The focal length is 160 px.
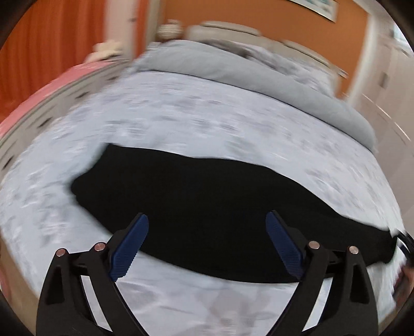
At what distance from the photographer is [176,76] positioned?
78.4cm

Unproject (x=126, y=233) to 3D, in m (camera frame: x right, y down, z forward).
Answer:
(-0.049, 0.040, 0.084)

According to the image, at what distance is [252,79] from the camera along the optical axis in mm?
755

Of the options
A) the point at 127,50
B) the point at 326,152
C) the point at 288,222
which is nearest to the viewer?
the point at 288,222

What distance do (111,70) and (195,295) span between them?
6.486ft

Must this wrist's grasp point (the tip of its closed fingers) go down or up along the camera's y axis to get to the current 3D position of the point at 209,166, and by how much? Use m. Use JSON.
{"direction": "up", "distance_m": 0.037}

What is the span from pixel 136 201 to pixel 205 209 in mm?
116

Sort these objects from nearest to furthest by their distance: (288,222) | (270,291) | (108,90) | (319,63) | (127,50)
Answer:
(270,291) → (288,222) → (108,90) → (319,63) → (127,50)

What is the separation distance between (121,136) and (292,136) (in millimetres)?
543

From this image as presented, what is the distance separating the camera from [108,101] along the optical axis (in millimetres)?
516

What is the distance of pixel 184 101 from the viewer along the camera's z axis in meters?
0.560

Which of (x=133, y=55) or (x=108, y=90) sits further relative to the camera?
(x=133, y=55)

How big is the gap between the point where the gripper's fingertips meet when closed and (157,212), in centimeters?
13.8

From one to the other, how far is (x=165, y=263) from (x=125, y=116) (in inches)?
17.17

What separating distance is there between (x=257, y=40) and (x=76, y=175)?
1.837m

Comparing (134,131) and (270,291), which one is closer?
(270,291)

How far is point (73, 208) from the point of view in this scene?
0.223 metres

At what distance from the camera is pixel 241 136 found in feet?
1.468

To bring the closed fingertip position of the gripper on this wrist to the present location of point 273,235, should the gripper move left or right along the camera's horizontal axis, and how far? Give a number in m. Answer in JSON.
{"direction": "right", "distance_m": 0.049}

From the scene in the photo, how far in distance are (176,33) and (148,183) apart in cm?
200.3

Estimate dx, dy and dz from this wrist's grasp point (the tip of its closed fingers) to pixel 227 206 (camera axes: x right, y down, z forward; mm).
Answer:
(36, 30, 129)

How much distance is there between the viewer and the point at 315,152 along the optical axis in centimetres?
46.5

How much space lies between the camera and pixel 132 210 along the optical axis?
23.4cm

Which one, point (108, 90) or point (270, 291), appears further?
point (108, 90)

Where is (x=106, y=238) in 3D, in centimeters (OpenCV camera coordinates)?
(-16.3, 11.6, 20.7)

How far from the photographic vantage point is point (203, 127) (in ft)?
1.474

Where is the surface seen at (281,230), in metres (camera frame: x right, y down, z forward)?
(0.049, 0.040, 0.088)
